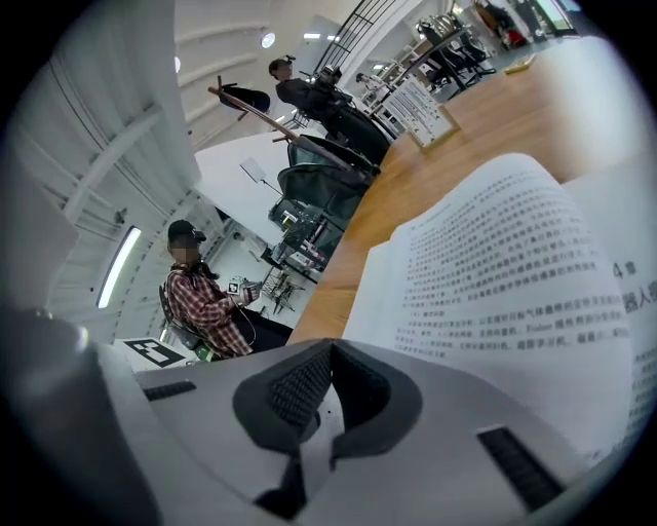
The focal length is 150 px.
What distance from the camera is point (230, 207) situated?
2.442 meters

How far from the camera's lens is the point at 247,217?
260.6 centimetres

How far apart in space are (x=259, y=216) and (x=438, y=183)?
3059mm

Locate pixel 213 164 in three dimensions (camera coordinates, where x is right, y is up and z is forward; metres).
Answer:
(-2.354, 1.972, 2.327)

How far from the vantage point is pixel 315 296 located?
314 millimetres

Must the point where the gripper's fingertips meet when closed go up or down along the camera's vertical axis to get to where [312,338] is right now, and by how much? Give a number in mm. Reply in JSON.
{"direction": "down", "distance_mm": 65}

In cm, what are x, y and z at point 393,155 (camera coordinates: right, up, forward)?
(20.9, 36.2, 43.6)

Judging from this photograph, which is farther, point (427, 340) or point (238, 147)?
point (238, 147)

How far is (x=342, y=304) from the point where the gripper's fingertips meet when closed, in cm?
11.4

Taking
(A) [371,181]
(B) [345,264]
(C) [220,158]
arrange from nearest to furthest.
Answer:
1. (B) [345,264]
2. (A) [371,181]
3. (C) [220,158]

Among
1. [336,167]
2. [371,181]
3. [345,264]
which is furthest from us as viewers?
[336,167]

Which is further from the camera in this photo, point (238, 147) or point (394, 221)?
point (238, 147)

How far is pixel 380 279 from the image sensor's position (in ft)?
0.592

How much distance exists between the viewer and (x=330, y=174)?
1.859 ft

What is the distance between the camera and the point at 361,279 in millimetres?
211

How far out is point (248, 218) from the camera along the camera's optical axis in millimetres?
2614

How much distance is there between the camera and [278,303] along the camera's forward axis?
3543 mm

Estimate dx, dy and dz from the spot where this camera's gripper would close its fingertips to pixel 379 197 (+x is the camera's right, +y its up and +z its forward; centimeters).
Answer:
(11.8, 20.6, 22.8)

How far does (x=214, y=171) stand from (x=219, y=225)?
1995 mm

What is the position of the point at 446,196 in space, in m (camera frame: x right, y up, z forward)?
(0.140, 0.082, 0.154)

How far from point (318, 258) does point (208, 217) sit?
11.653 feet

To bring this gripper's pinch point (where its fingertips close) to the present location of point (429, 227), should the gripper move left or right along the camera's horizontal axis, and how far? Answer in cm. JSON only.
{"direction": "right", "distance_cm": 11.7}

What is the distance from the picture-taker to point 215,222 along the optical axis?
3589 millimetres

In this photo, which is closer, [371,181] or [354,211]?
[371,181]

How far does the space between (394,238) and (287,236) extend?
1.180 m

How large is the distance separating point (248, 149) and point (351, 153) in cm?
368.8

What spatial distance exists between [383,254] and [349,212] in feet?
2.040
